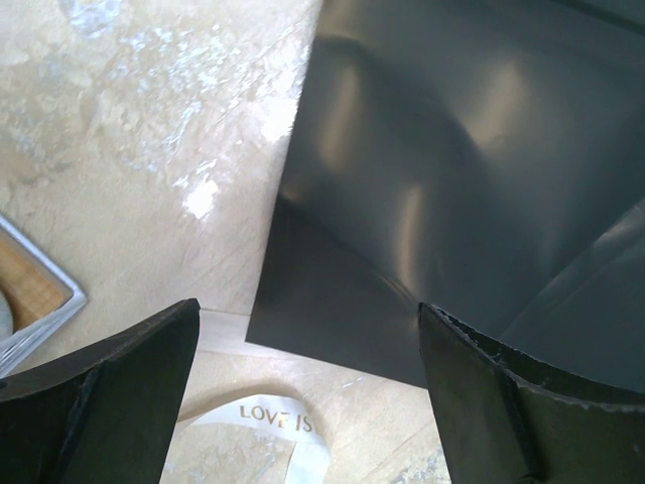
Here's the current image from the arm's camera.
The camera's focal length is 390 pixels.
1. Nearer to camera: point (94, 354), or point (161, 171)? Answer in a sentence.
It's point (94, 354).
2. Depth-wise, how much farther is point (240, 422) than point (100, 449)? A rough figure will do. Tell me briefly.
Around 17 centimetres deeper.
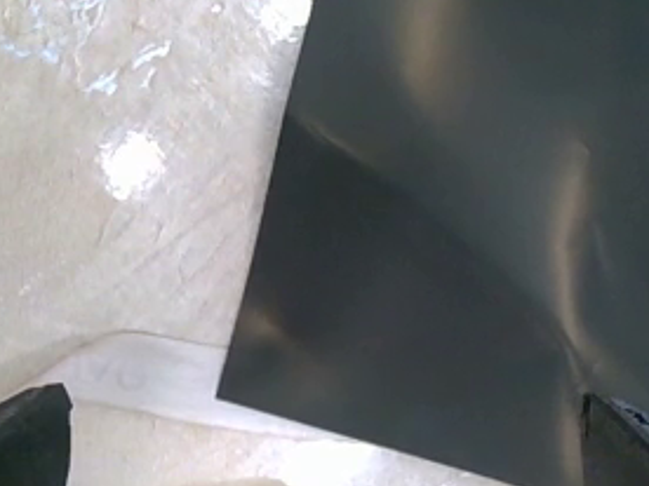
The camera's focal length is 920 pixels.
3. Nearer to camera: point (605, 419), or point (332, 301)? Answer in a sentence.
It's point (605, 419).
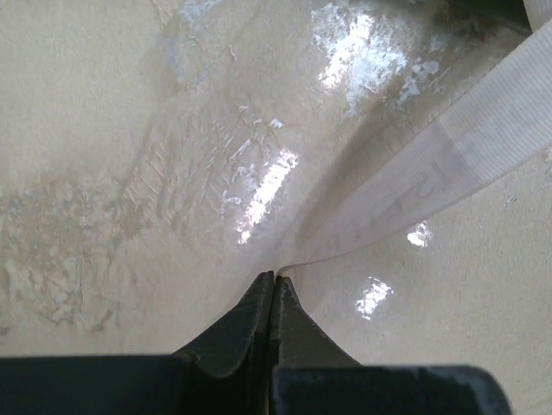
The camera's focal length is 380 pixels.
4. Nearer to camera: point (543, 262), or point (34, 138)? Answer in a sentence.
It's point (543, 262).
